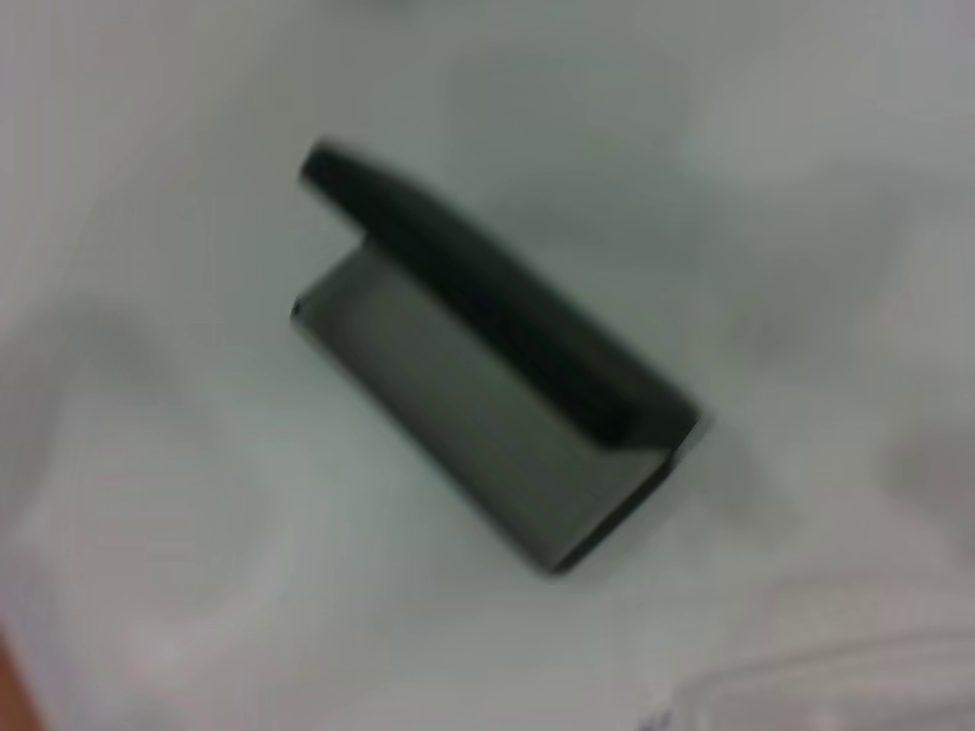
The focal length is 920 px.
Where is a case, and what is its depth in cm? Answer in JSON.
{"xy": [489, 381], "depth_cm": 37.4}
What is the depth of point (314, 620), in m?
0.352
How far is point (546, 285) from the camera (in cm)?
38.8
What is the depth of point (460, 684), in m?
0.331
